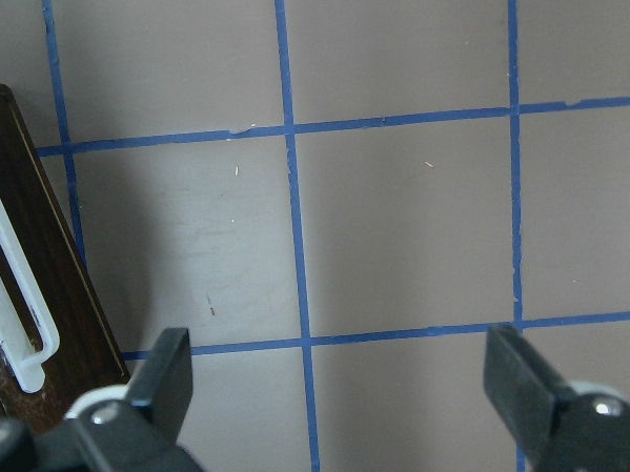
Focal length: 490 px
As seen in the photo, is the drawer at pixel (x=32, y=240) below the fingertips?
No.

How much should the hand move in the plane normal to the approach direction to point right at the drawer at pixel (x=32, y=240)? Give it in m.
The gripper should go 0.271 m to the left and 0.044 m down.

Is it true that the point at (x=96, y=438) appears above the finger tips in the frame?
No.

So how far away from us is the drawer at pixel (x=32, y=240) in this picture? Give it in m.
Roughly 0.460 m from the viewpoint.

